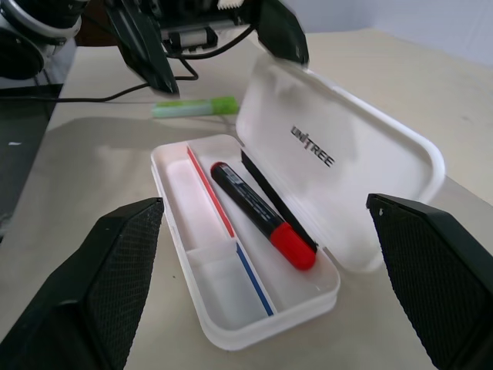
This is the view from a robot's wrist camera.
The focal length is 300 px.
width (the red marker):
1.6cm.
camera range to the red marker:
21.9cm.
